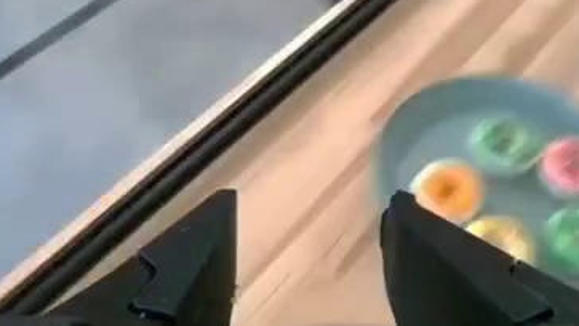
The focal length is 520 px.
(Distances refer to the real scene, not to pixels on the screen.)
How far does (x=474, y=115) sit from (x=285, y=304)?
0.22 meters

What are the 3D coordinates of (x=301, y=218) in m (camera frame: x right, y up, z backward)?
(0.009, -0.042, -0.402)

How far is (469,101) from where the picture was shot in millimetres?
434

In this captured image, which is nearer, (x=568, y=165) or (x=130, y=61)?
(x=568, y=165)

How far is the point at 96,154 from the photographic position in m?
1.62

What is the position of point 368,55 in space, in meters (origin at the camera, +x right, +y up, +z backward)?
(0.075, 0.103, -0.490)

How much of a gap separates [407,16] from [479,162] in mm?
180

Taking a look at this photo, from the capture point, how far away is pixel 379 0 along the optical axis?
1.692 ft

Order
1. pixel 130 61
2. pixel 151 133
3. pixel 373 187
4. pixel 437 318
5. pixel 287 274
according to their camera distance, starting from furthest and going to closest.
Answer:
pixel 130 61
pixel 151 133
pixel 373 187
pixel 287 274
pixel 437 318

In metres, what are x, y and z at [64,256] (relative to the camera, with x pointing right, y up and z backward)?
(-0.168, -0.070, -0.385)

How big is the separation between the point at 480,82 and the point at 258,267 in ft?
0.78

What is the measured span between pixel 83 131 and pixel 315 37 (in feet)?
4.53

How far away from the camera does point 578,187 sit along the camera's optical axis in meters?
0.38

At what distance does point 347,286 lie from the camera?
371 millimetres

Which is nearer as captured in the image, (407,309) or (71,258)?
(407,309)

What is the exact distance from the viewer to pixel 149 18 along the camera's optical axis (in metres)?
1.97

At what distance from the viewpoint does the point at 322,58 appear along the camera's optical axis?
1.586 feet

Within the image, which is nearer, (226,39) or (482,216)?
(482,216)

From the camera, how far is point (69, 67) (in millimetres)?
1852

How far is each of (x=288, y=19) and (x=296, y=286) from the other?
164.7 cm

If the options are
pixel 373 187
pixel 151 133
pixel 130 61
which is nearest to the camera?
pixel 373 187

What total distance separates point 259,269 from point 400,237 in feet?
0.98

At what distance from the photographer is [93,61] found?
185.7cm
